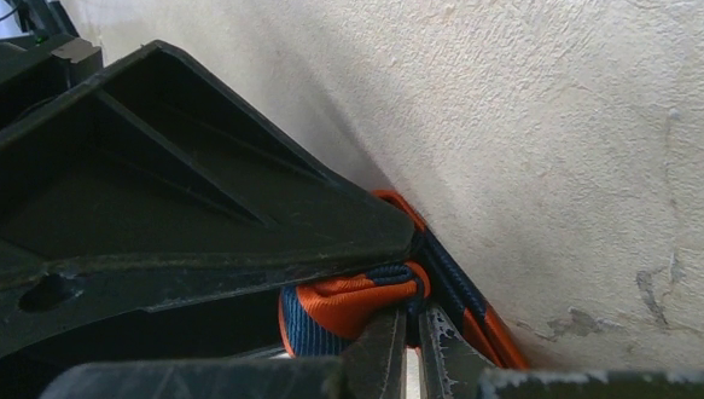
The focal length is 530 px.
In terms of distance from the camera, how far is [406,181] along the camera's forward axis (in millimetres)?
144

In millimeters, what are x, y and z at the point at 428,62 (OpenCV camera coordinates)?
(18, -32, 121)

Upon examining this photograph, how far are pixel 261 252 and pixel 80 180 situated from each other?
4.2cm

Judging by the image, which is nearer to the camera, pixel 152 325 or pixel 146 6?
pixel 152 325

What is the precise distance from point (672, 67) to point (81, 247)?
0.114 metres

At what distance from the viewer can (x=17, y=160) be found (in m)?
0.108

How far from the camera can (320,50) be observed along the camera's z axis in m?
0.157

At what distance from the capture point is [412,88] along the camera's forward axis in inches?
5.06

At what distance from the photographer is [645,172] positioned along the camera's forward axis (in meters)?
0.085

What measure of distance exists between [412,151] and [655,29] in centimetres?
7.1

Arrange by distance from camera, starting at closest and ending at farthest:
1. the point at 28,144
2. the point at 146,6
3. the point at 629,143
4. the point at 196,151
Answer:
the point at 629,143
the point at 28,144
the point at 196,151
the point at 146,6

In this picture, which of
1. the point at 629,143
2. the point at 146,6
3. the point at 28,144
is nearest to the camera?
the point at 629,143

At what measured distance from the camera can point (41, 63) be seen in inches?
4.99

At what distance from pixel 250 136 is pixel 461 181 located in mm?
54

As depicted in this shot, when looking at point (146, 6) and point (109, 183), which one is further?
point (146, 6)

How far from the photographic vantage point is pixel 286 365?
0.120 feet

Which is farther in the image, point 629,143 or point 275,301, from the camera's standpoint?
point 275,301

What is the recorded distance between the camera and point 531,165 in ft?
0.347

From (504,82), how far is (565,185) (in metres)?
0.024

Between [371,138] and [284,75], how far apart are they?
48 mm

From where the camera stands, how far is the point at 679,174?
0.080 metres

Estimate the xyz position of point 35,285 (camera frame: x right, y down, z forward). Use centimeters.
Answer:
(-5.3, 1.4, 9.7)

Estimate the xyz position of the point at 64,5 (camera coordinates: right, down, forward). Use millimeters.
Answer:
(-225, -154, 439)
